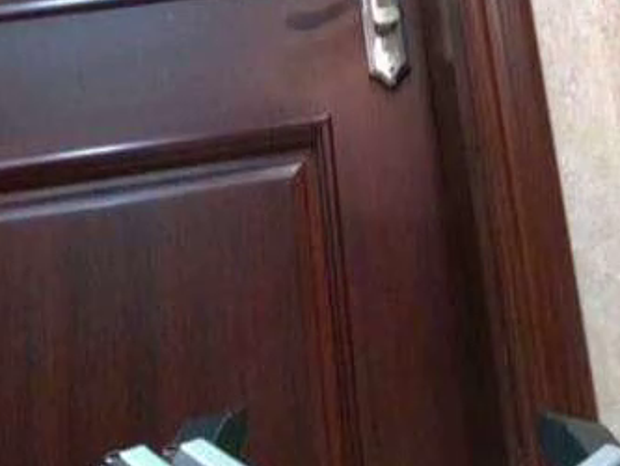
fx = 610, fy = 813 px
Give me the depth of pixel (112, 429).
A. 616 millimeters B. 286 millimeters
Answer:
A
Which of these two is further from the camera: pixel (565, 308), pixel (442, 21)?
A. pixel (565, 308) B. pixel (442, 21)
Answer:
B
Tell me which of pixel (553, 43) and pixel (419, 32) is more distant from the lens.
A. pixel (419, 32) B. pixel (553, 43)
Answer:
A
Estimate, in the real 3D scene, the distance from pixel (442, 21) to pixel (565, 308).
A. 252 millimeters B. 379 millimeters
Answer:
A
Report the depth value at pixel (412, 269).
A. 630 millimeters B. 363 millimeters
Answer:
A
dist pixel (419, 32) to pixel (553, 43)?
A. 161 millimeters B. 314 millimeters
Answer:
A
